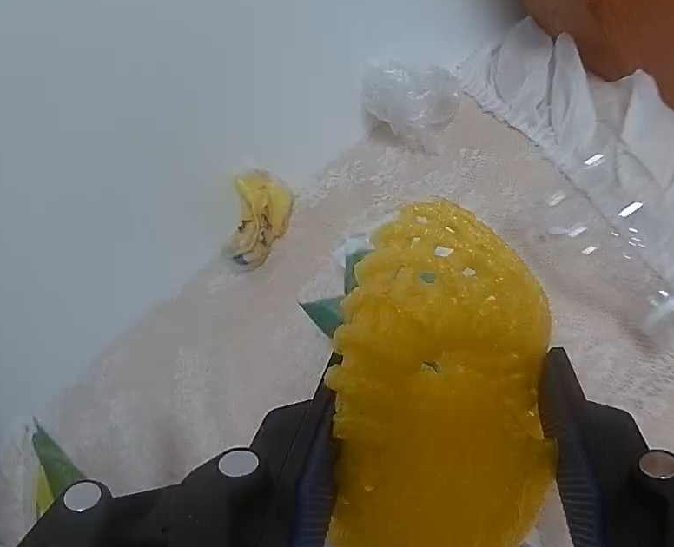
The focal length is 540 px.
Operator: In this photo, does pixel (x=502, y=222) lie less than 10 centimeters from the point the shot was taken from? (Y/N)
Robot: N.
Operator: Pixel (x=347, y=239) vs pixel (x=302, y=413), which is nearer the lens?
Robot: Pixel (x=302, y=413).
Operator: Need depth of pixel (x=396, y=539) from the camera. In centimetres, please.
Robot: 10 centimeters.
